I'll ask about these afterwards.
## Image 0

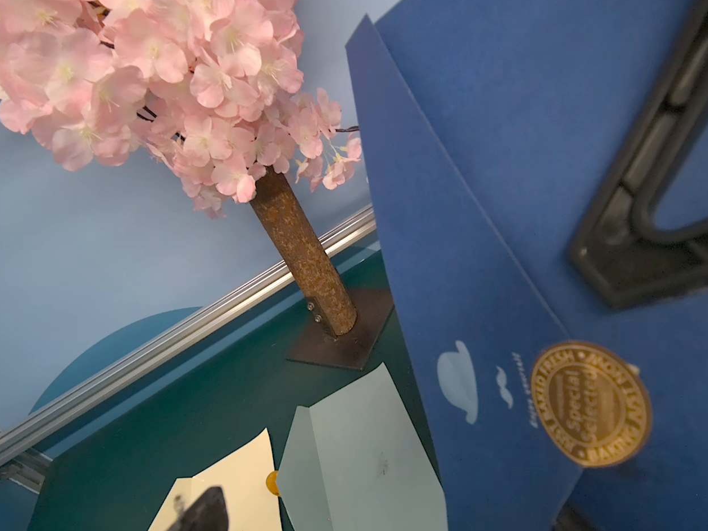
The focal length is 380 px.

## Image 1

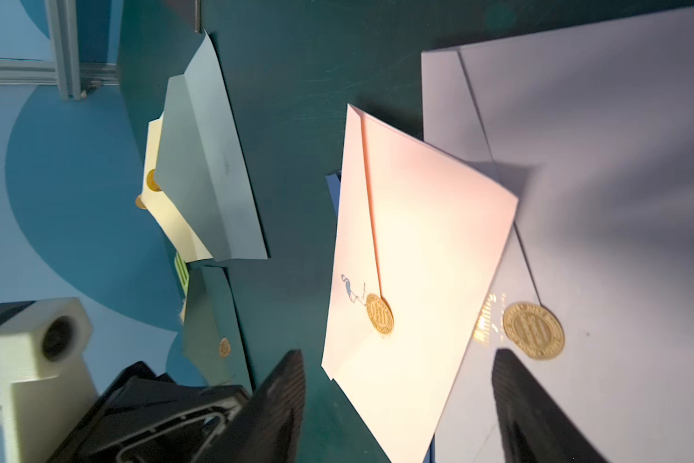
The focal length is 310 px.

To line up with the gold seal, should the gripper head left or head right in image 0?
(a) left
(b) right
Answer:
b
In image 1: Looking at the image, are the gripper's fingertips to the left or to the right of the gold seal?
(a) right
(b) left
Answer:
b
